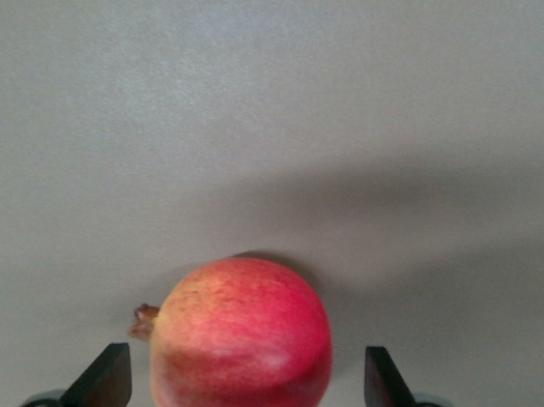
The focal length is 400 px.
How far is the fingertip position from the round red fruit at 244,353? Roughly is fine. Approximately 22 millimetres.
